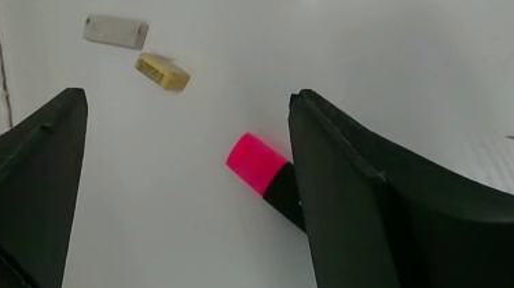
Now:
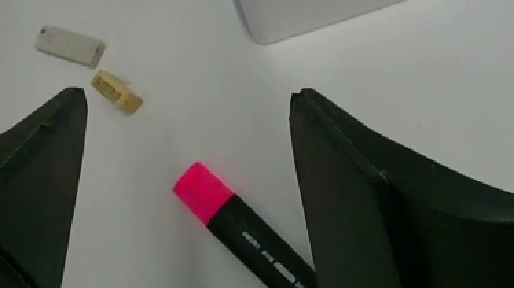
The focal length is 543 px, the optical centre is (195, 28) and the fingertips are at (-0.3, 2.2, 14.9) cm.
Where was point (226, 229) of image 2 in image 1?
[282, 199]
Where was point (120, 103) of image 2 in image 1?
[164, 83]
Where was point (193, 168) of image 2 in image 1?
[243, 139]
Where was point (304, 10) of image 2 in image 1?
out of view
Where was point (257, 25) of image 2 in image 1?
out of view
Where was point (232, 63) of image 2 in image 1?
[273, 23]
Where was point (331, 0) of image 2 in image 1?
out of view
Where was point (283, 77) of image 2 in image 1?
[326, 30]
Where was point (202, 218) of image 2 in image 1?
[258, 189]
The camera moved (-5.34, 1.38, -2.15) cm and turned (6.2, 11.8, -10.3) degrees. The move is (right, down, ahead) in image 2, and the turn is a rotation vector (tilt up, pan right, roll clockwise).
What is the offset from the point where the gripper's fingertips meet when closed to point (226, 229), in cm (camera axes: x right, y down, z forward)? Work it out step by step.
Same point in image 1: (282, 199)
Lens distortion: small
Without the rotation = (282, 199) rotated by (-6.2, -11.8, 10.3) degrees = (133, 268)
Parallax in x = 133 - 226 = -93 px
Pixels from centre = 133 - 195 = -62 px
Depth = (focal length · move right - pixels from centre · move ahead) / parallax = (543 · (-5.34) - (-62) · (-2.15)) / (-93) = (-2899.62 - 133.3) / (-93) = -3032.92 / (-93) = 32.6 cm
Right of the camera = (x - centre x) · depth / focal length = (226 - 195) · 32.6 / 543 = 1.9 cm
Down from the camera = (y - centre y) · depth / focal length = (229 - 28) · 32.6 / 543 = 12.1 cm
From the fingertips = (right, down, depth) - fingertips = (1.9, 12.1, 32.6) - (-0.3, 2.2, 14.9) = (2.2, 9.9, 17.7) cm
Would closing now pinch that exact spot? no
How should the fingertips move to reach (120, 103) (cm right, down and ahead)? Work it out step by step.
Same point in image 1: (164, 83)
Lens distortion: small
Without the rotation = (164, 83) rotated by (-6.2, -11.8, 10.3) degrees = (32, 129)
Parallax in x = 32 - 120 = -88 px
Pixels from centre = 32 - 195 = -163 px
Depth = (focal length · move right - pixels from centre · move ahead) / parallax = (543 · (-5.34) - (-163) · (-2.15)) / (-88) = (-2899.62 - 350.45) / (-88) = -3250.07 / (-88) = 36.9 cm
Right of the camera = (x - centre x) · depth / focal length = (120 - 195) · 36.9 / 543 = -5.1 cm
Down from the camera = (y - centre y) · depth / focal length = (103 - 28) · 36.9 / 543 = 5.1 cm
From the fingertips = (right, down, depth) - fingertips = (-5.1, 5.1, 36.9) - (-0.3, 2.2, 14.9) = (-4.8, 2.9, 22.0) cm
Would closing now pinch that exact spot? no
